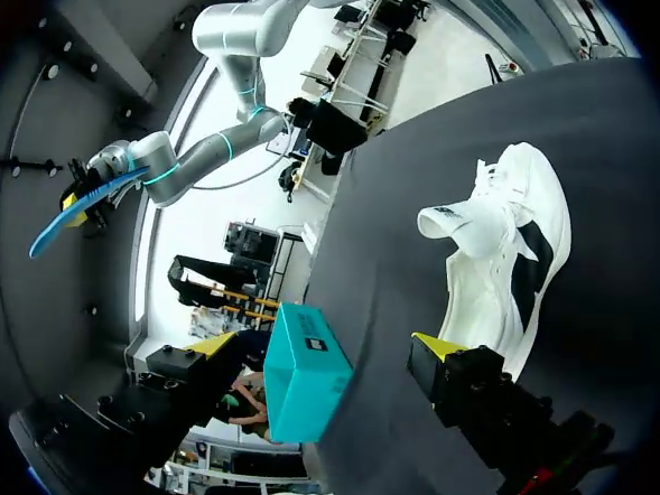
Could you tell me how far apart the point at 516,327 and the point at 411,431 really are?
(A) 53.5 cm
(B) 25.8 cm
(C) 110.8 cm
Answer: B
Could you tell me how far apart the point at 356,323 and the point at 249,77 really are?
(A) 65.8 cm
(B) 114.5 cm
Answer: A
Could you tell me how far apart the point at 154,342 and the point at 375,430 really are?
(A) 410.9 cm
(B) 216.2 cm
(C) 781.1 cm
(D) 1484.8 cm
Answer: A
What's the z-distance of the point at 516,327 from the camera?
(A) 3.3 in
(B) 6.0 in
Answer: B
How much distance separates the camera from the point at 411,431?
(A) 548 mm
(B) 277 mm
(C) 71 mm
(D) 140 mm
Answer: B
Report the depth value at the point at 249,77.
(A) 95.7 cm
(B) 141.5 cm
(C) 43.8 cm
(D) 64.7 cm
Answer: C
